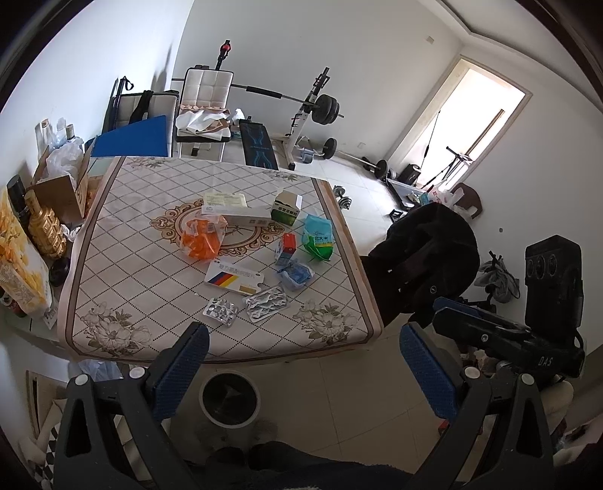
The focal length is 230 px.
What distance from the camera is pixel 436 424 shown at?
3.980 feet

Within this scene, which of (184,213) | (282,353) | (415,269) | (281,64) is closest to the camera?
(282,353)

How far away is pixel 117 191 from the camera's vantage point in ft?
1.734

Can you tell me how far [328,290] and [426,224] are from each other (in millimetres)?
708

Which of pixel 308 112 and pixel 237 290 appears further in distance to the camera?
pixel 308 112

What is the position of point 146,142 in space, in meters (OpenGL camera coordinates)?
(-0.770, 0.554, -0.848)

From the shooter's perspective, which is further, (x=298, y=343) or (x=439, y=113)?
(x=439, y=113)

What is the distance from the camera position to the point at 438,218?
3.298 ft

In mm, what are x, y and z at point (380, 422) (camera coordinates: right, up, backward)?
(485, -1049, -1120)

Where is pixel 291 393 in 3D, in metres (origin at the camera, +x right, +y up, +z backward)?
(-0.062, -0.730, -1.076)

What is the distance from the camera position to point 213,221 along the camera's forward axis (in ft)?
1.769

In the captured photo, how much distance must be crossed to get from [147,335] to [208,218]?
31.0 centimetres

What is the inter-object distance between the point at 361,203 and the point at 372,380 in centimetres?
182.9

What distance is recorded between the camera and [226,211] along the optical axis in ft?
2.023

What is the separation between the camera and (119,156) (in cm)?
60.0

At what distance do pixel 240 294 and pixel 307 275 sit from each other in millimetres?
187

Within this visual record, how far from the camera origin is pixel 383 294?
1219 mm

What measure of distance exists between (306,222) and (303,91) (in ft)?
7.106

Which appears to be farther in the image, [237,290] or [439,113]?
[439,113]

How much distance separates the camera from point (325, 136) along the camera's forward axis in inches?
105.95

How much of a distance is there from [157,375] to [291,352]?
0.494m

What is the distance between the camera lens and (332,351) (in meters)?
0.606

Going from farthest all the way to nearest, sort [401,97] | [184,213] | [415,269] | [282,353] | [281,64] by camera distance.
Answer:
1. [401,97]
2. [281,64]
3. [415,269]
4. [184,213]
5. [282,353]
